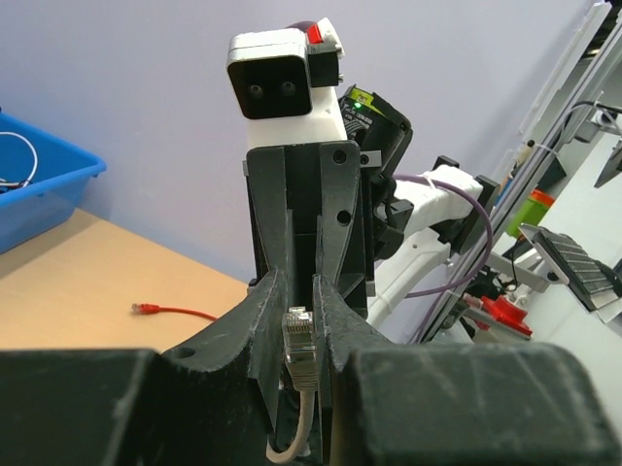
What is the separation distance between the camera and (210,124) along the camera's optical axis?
736 mm

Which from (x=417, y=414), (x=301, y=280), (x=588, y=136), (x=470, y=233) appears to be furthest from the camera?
(x=588, y=136)

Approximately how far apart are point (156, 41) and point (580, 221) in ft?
10.461

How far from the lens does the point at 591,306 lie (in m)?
0.569

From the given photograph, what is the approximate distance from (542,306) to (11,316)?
3.338 meters

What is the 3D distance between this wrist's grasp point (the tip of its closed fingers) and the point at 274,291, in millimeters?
31

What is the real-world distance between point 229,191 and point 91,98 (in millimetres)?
313

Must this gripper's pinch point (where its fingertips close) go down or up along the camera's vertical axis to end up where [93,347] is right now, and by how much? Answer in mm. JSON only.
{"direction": "down", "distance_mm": 125}

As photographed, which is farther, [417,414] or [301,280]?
[301,280]

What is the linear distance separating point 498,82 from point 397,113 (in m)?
0.567

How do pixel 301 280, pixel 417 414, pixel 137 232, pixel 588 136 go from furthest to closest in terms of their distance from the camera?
pixel 137 232
pixel 588 136
pixel 301 280
pixel 417 414

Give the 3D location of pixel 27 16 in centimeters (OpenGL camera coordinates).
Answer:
(-51.4, 39.8, -67.8)

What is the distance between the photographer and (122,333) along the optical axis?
0.534 metres

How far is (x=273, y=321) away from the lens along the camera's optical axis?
0.108 metres

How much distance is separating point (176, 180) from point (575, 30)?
2.651 ft

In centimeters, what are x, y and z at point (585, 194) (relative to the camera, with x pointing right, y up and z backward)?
(217.8, 35.1, -301.5)

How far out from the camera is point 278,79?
199 millimetres

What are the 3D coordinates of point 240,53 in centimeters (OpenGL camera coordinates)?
(-3.7, 9.3, -19.1)

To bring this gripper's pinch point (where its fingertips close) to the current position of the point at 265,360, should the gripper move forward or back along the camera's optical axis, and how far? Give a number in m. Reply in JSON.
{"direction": "back", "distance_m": 0.059}

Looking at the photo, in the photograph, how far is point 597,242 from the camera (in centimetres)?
257.5

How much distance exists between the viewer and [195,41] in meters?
0.688

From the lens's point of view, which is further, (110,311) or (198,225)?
(198,225)

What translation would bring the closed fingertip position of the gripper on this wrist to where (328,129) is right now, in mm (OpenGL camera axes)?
(15, 80, -72)

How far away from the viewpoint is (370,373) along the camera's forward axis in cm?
3.2

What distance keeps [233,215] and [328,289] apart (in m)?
0.693

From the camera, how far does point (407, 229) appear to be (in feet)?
1.376

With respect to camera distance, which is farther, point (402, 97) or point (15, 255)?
point (402, 97)
